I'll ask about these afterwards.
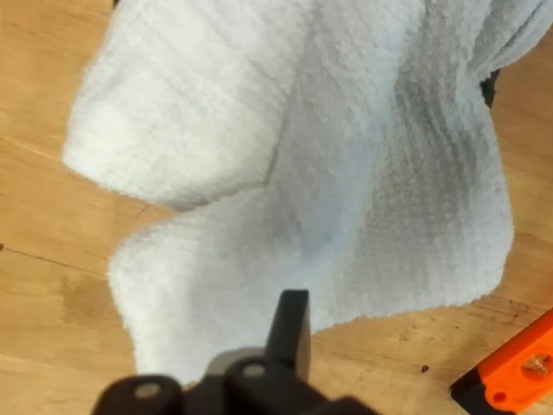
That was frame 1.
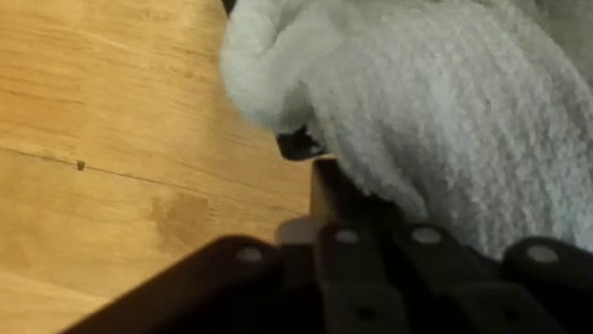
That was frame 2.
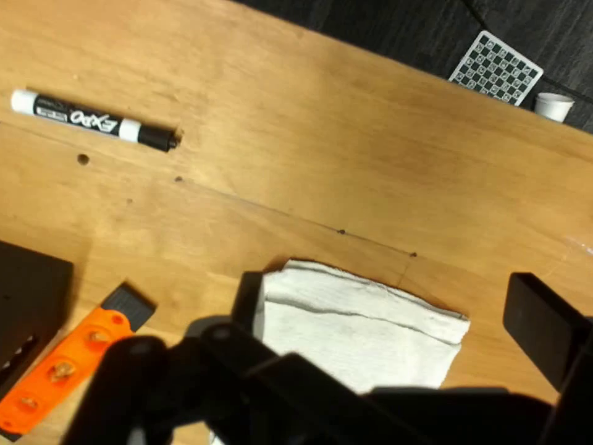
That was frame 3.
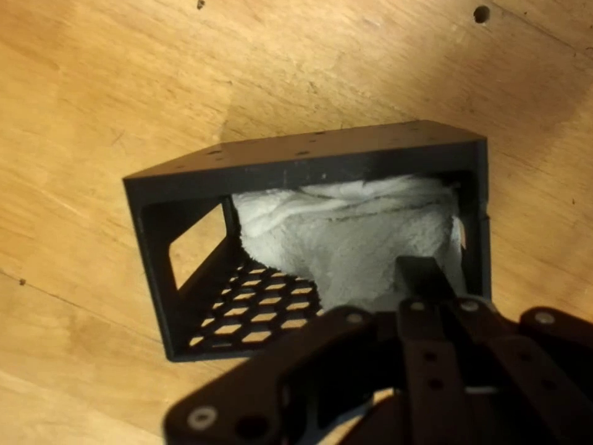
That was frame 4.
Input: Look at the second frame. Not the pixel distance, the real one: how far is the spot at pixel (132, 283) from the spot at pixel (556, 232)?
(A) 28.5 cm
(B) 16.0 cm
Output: (A)
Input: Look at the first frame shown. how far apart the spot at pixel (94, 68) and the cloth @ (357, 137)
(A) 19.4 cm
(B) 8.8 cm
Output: (B)
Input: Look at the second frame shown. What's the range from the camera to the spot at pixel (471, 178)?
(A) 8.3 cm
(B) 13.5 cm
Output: (B)
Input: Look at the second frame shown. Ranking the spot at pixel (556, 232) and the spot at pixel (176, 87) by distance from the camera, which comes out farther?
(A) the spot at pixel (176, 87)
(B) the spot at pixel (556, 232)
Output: (A)
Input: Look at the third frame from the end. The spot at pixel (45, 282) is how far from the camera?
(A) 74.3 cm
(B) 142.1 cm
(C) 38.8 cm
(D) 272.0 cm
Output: (C)
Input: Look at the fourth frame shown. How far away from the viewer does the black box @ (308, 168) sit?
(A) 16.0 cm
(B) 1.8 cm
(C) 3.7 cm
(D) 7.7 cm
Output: (A)
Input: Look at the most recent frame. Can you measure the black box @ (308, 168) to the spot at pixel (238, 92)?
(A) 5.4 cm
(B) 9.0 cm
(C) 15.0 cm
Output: (C)
